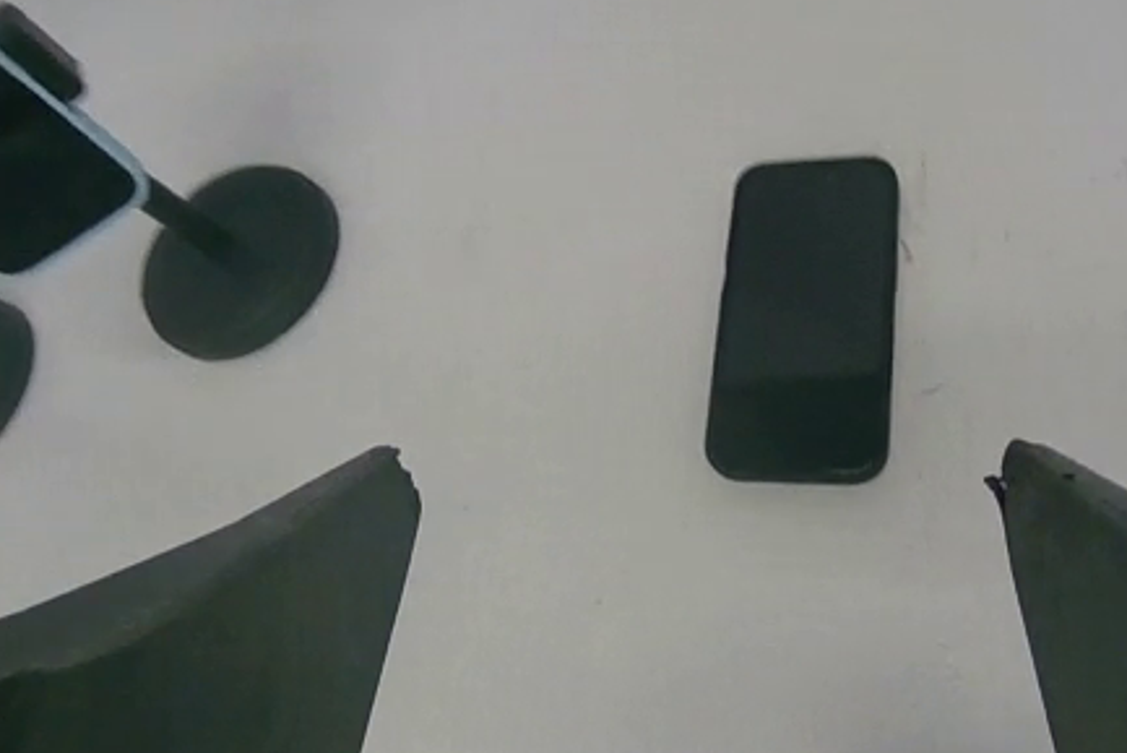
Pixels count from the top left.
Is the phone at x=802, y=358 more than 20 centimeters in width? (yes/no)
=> No
